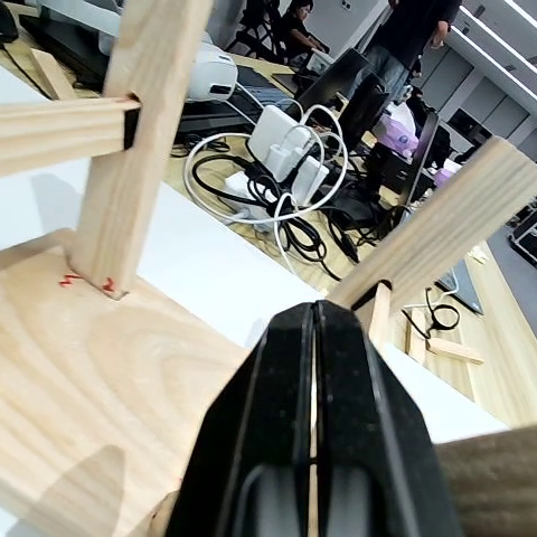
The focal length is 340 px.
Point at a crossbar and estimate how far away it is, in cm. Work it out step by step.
Location: (25, 132)
Edge pixels: (45, 102), (49, 164)
Span in the image = sqrt((49 - 45)**2 + (164 - 102)**2) = 62 px
Actual span ~ 2.4 cm
Distance from the camera = focal length * actual span / span in the image = 340 * 2.4 / 62 = 13.2 cm
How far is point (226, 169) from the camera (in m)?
0.502
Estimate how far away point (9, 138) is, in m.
0.122
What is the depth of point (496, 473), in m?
0.068
